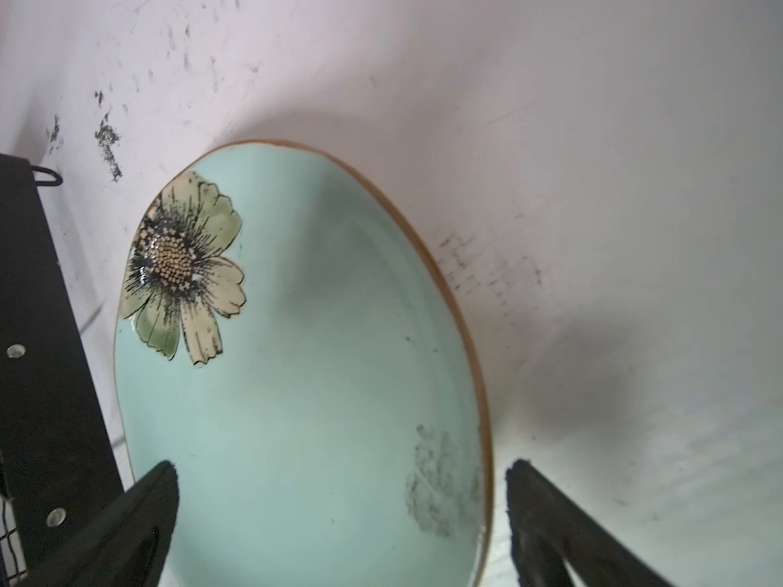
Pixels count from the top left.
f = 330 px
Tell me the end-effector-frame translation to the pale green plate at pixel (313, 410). left: 1.2 centimetres, down: 2.3 centimetres, forward: 4.6 centimetres
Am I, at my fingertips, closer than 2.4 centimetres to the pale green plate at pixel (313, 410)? no
